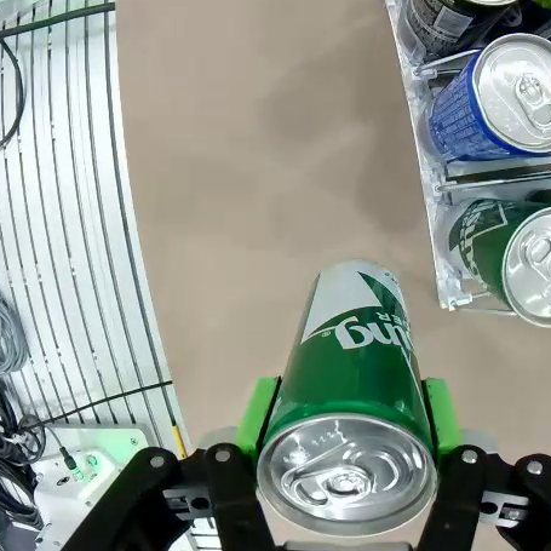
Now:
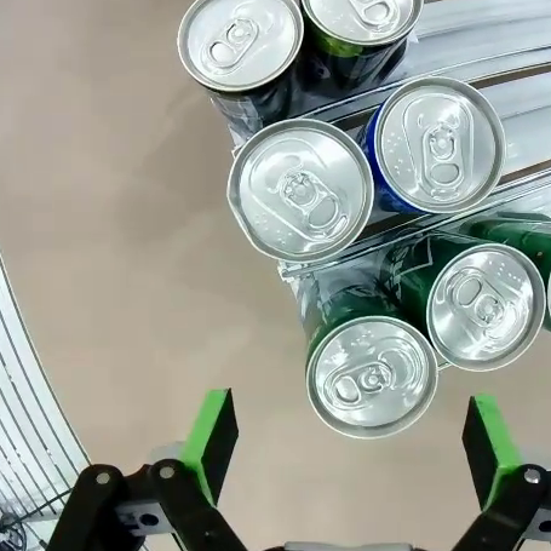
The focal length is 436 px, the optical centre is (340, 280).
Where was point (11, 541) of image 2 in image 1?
[26, 445]
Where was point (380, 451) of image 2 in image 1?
[467, 392]
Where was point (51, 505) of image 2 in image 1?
[80, 413]
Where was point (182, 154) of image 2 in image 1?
[346, 66]
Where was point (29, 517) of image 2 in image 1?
[52, 422]
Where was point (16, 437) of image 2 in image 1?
[61, 335]
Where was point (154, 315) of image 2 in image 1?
[283, 212]
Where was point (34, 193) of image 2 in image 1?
[177, 72]
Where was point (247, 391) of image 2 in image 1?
hidden
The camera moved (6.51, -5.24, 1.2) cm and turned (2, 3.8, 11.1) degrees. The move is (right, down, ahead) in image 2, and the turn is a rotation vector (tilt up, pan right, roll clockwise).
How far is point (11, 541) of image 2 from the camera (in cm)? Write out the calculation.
Same point in image 1: (26, 445)
Lens distortion: too large to triangulate
Depth by eye ≈ 43.3 cm
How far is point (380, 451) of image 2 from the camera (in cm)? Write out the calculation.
Same point in image 1: (467, 392)
Lens distortion: too large to triangulate
Depth by eye ≈ 32.7 cm
